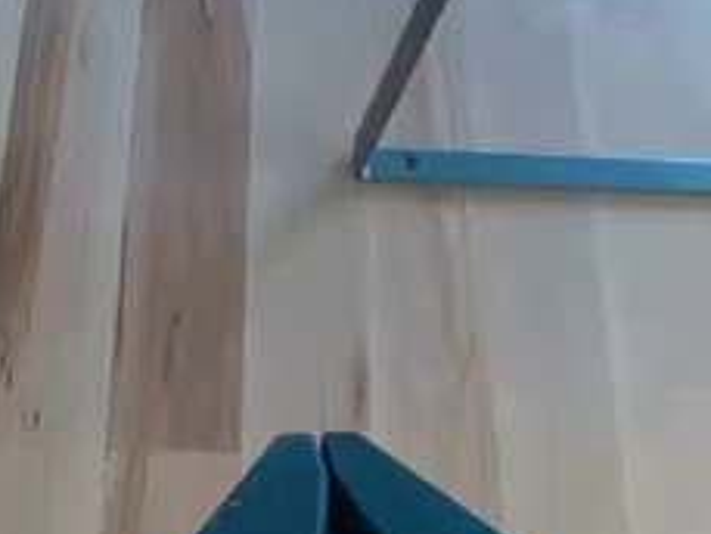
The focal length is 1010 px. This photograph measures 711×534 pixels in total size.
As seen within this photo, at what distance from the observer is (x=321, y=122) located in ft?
1.275

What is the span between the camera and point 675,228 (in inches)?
16.22

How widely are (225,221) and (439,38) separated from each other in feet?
0.416

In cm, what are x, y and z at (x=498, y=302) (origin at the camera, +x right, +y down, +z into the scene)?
(5.1, 1.3, 37.6)

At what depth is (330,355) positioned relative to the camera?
0.349m

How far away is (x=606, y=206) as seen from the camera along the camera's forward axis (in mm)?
408

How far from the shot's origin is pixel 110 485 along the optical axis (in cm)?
31.0

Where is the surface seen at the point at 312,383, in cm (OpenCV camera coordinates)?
(-1.6, 4.0, 34.3)

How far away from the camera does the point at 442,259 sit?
1.238 ft

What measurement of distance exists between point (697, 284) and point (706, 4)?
0.141m

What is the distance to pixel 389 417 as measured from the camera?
0.345 metres

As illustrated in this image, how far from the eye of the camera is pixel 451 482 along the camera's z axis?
0.342 metres

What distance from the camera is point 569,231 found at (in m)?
0.398

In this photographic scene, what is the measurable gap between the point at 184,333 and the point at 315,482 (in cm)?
25.4

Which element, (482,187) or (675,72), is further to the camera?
(675,72)

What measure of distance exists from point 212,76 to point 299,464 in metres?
0.309

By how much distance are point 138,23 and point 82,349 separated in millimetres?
136

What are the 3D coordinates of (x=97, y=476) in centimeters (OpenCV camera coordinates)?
(-8.2, 6.6, 31.0)

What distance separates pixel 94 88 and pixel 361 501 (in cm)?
31.2
